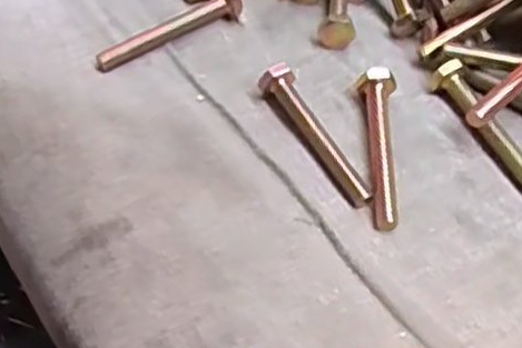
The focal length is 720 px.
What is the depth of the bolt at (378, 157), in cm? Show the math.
Endpoints: (374, 66), (377, 230)
Actual span ≈ 6.0 cm
Span in pixels = √((377 - 374)² + (230 - 66)²) = 164 px
Distance from the camera = focal length · actual span / span in pixels = 720 · 6.0 / 164 = 26.3 cm
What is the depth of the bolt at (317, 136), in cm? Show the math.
Endpoints: (268, 68), (357, 208)
Actual span ≈ 6.2 cm
Span in pixels = √((357 - 268)² + (208 - 68)²) = 166 px
Distance from the camera = focal length · actual span / span in pixels = 720 · 6.2 / 166 = 26.9 cm
